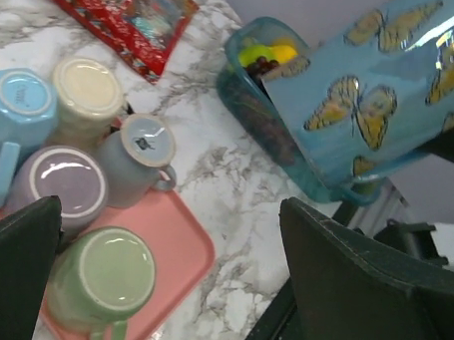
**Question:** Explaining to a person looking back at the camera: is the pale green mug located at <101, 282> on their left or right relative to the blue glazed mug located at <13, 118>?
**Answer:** left

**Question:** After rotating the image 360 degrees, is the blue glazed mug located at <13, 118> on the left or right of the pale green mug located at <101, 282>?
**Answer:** left

